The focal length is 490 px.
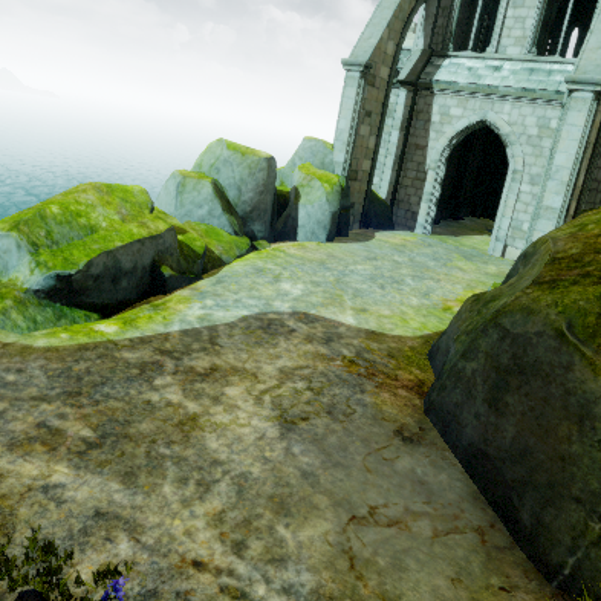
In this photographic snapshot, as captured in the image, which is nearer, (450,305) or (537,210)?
(450,305)

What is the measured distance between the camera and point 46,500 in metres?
4.34

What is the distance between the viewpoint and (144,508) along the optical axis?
14.6 ft

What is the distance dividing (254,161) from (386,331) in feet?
22.5

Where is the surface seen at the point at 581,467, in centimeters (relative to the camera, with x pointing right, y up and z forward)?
(260, -150, 471)

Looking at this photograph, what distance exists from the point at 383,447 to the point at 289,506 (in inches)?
59.7

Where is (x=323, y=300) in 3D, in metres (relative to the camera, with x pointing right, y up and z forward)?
(0.48, 0.05, 10.18)

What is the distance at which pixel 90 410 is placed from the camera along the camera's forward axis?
5.58 metres

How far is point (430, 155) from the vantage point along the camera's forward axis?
61.8 feet

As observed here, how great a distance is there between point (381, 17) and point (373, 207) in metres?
6.77

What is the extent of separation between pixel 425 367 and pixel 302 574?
4479 mm

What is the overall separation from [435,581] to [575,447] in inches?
72.8

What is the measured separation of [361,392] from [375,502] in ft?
6.73

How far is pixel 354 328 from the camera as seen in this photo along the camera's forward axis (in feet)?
29.7

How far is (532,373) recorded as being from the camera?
551cm

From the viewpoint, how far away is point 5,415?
17.1ft

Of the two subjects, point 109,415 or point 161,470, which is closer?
point 161,470

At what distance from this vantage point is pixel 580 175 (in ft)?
43.1

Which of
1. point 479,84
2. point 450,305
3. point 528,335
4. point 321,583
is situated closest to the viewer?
point 321,583

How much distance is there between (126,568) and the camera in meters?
3.88

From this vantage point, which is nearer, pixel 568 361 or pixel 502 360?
pixel 568 361

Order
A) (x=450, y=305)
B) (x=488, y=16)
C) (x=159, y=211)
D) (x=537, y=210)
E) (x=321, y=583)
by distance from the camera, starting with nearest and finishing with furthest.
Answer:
(x=321, y=583) < (x=450, y=305) < (x=159, y=211) < (x=537, y=210) < (x=488, y=16)

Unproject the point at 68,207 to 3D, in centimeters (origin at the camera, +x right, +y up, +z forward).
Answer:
(-417, 171, 869)
